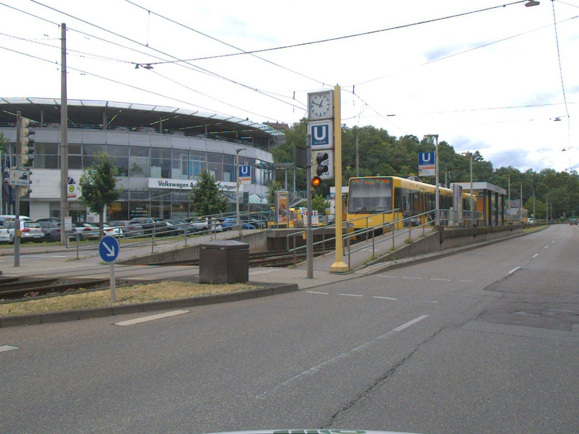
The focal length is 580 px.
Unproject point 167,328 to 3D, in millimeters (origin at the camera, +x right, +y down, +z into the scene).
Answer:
(-1590, 1386, 7643)

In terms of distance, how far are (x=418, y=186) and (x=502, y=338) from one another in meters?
25.6

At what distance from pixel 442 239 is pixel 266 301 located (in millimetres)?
17117

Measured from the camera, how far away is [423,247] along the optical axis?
904 inches

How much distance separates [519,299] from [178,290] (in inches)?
256

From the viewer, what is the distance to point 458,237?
95.9ft

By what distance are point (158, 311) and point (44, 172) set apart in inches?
2115

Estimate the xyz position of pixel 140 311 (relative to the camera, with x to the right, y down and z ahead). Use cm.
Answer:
(-220, 133, 867)

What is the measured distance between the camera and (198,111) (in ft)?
211

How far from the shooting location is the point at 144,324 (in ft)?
25.7

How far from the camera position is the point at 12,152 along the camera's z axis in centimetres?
5936

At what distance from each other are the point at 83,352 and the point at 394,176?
94.0 feet

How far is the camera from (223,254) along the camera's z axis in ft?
38.6

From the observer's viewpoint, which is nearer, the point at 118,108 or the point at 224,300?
the point at 224,300

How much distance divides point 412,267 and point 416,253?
4.08 meters

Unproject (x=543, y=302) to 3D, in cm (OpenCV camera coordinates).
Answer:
(477, 153, 1097)

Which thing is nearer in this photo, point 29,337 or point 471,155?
point 29,337

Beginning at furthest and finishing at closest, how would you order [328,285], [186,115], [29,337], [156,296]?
[186,115], [328,285], [156,296], [29,337]

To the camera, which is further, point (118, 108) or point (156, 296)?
point (118, 108)

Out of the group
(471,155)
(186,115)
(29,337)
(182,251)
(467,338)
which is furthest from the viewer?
(186,115)

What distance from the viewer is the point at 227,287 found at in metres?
10.9

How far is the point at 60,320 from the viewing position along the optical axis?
7915 mm

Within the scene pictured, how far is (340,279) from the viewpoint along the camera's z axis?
1405cm
